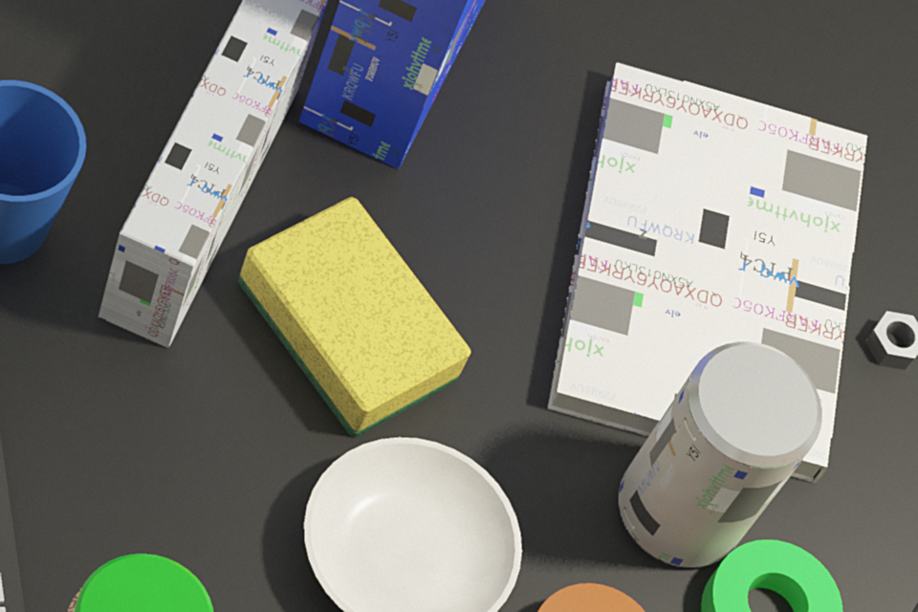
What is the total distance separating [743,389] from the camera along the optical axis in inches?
50.11

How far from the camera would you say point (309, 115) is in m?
1.427

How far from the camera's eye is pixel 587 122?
4.855ft

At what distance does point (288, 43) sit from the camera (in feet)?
4.451

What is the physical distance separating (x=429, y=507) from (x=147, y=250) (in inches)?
7.44

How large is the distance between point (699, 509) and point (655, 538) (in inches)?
1.81

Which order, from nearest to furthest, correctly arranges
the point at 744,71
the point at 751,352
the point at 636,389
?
the point at 751,352 < the point at 636,389 < the point at 744,71

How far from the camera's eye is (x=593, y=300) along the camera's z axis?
4.598ft

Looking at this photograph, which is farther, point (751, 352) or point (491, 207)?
point (491, 207)

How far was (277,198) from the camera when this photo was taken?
1409 mm

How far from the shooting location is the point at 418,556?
1323mm

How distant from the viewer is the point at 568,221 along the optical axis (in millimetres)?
1445

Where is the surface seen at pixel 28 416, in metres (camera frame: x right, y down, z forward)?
(-0.207, 0.053, 1.315)

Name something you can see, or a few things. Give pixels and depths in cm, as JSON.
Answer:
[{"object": "can", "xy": [719, 453], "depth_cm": 125.9}, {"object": "book", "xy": [706, 249], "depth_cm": 143.4}]

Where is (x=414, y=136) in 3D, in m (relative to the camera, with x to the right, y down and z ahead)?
(-0.023, -0.089, 1.436)

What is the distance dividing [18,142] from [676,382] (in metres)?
0.351

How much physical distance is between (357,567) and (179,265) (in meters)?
0.169

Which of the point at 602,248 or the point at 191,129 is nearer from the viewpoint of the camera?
the point at 191,129
